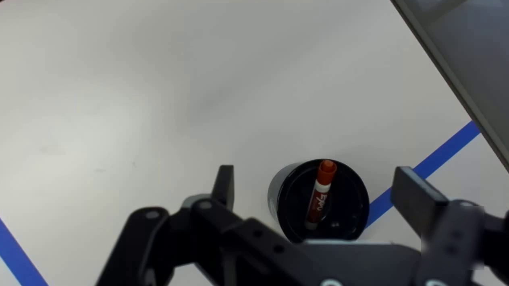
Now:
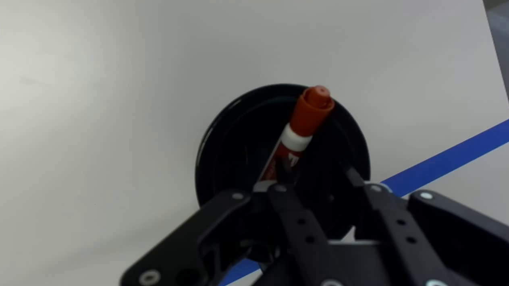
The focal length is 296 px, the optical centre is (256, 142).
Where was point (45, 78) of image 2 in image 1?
[178, 182]
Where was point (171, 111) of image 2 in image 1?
[246, 181]
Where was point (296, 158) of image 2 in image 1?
[325, 195]
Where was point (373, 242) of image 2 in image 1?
on the gripper
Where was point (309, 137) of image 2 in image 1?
[329, 184]
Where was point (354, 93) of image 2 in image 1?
[353, 137]
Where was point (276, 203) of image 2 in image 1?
on the gripper
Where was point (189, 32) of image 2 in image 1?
[245, 133]
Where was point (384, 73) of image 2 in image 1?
[369, 119]
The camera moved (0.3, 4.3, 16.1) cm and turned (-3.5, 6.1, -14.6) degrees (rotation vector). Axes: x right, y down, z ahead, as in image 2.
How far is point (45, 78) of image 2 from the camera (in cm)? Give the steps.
Same point in image 1: (178, 182)
Lens distortion: small
With the camera's turn undone = (178, 182) rotated by (3.5, -6.1, 14.6) degrees = (138, 139)
Shift in x = 138 − 45 = 93 px
Pixels from centre = 138 − 256 = -118 px
Depth = (focal length × move right − pixels from centre × move ahead) ÷ shift = (296 × 0.3 − (-118) × 16.1) ÷ 93 = (88.8 − (-1899.8)) ÷ 93 = 1988.6 ÷ 93 = 21.4 cm
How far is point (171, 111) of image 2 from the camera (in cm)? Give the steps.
Same point in image 1: (246, 181)
Lens distortion: small
With the camera's turn undone = (246, 181) rotated by (3.5, -6.1, 14.6) degrees = (207, 155)
Shift in y = 155 − 111 = 44 px
Pixels from centre = 155 − 142 = 13 px
Depth = (focal length × move down − pixels from centre × move ahead) ÷ shift = (296 × 4.3 − 13 × 16.1) ÷ 44 = (1272.8 − 209.3) ÷ 44 = 1063.5 ÷ 44 = 24.2 cm
